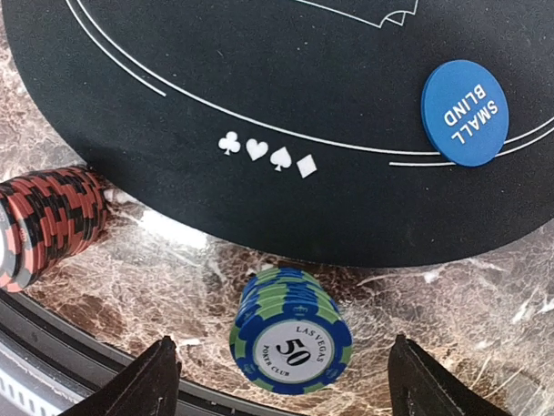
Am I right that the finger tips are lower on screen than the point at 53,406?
no

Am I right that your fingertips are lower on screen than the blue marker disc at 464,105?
yes

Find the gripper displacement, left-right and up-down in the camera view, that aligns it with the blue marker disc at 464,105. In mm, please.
right: 80 millimeters; up: 75 millimeters

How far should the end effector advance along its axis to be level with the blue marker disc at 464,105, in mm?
63 millimeters

